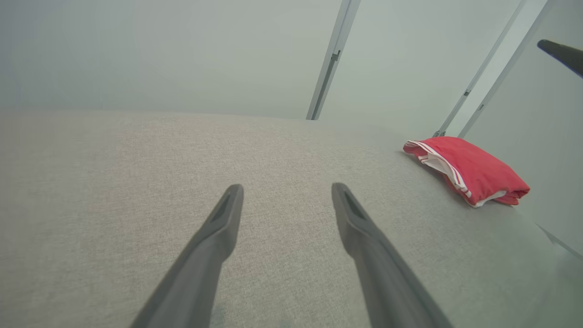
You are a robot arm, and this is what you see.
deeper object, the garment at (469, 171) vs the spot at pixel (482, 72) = spot at pixel (482, 72)
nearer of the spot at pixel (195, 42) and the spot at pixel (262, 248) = spot at pixel (262, 248)
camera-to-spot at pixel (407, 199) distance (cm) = 33
